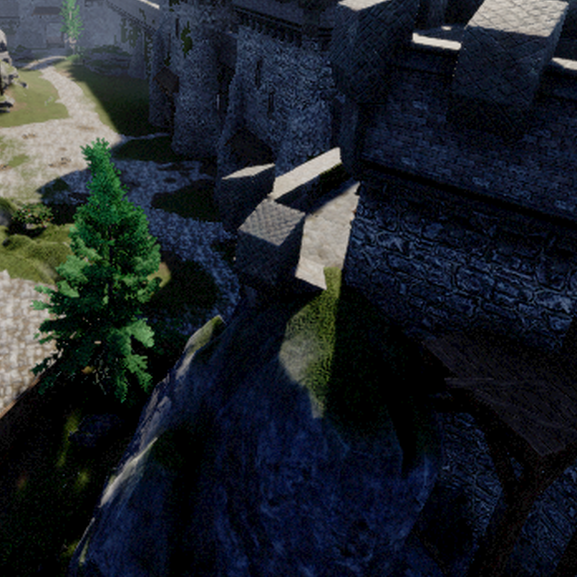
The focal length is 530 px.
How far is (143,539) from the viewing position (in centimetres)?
1488

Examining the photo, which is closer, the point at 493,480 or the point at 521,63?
the point at 521,63

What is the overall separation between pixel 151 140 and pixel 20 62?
36.1 m

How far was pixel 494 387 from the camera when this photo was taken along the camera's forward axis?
10850 millimetres

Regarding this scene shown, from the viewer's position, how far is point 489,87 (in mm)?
9013

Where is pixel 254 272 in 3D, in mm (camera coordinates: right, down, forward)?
(-936, -526, 14380)

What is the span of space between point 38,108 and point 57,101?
11.6 ft

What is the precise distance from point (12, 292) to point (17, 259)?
2.71 m

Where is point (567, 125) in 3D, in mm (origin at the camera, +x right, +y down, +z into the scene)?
(4869, -2903, 9160)

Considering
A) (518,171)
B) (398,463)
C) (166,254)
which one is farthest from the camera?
(166,254)

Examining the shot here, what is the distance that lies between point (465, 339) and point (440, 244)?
208cm

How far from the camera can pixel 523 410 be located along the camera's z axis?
10424mm

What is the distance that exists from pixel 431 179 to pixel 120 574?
42.1 feet

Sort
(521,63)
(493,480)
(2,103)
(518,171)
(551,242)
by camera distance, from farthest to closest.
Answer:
(2,103), (493,480), (551,242), (518,171), (521,63)

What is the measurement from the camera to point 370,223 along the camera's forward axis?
12694 millimetres

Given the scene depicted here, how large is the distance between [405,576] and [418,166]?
9097 mm

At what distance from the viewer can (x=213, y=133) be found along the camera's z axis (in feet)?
154

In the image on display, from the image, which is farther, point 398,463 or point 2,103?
point 2,103

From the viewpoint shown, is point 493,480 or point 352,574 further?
point 493,480

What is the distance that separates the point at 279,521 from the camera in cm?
1254

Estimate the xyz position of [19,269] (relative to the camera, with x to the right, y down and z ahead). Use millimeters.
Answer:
(-13417, -1081, 25933)

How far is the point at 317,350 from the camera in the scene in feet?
41.7

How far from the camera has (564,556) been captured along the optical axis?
14.5m
